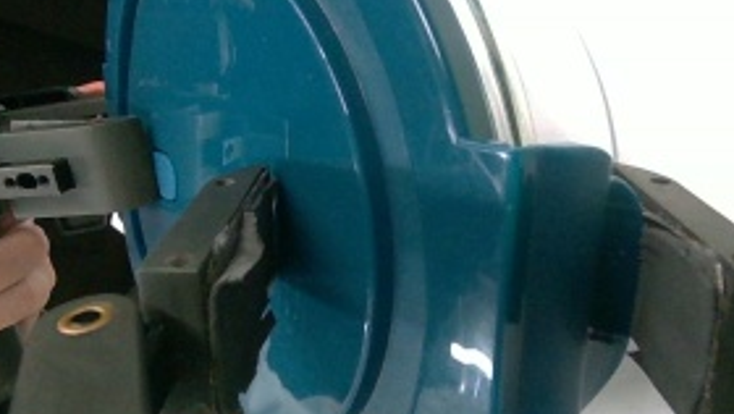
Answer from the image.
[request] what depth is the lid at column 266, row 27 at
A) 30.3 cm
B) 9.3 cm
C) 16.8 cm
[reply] B
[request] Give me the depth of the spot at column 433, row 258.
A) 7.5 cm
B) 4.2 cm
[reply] A
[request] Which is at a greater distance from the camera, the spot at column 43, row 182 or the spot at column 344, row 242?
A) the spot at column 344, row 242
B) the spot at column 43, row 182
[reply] B
